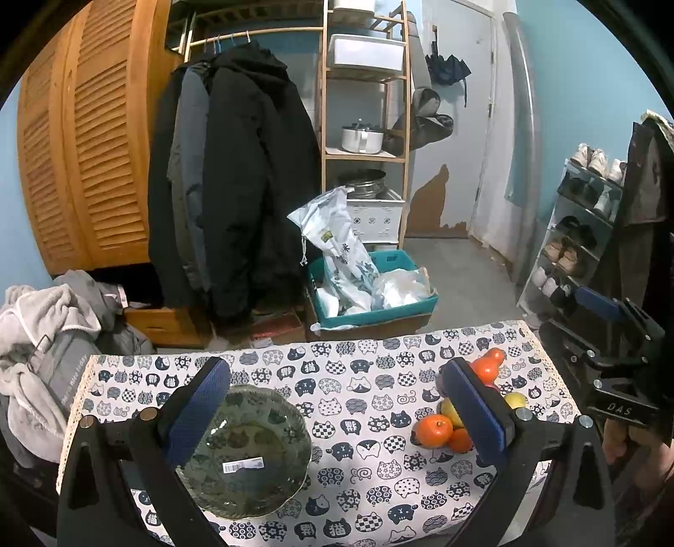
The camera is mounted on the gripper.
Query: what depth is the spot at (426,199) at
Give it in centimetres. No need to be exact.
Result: 170
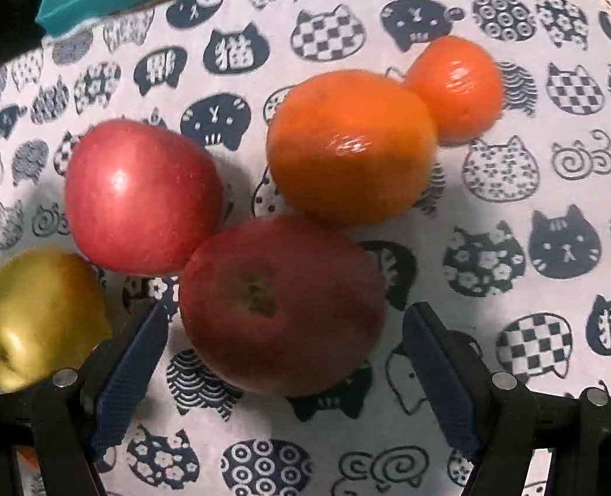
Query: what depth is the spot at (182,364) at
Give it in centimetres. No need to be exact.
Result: 16
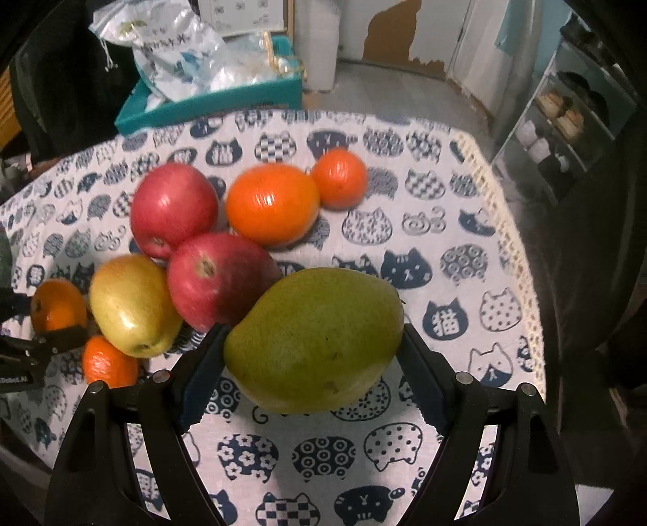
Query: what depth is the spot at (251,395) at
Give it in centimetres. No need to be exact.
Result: 9
